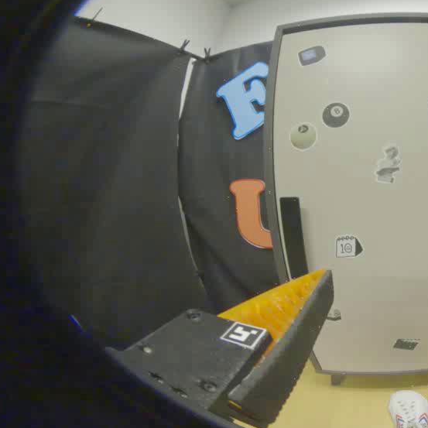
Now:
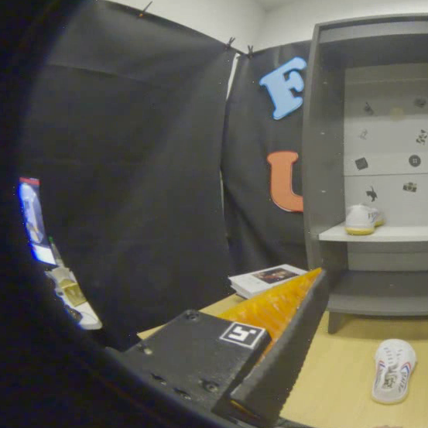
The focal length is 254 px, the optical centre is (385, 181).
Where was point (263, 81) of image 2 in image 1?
[221, 92]
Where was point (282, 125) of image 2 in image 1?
[244, 146]
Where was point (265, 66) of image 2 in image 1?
[223, 74]
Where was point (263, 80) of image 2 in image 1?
[221, 91]
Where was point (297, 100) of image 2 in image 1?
[260, 115]
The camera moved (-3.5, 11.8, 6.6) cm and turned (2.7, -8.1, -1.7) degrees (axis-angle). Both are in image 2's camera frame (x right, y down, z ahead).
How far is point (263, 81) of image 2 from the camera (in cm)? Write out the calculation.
In image 1: (221, 92)
Lens distortion: too large to triangulate
Depth ≈ 111.8 cm
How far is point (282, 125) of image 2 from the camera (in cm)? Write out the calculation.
In image 1: (244, 146)
Lens distortion: too large to triangulate
Depth ≈ 107.8 cm
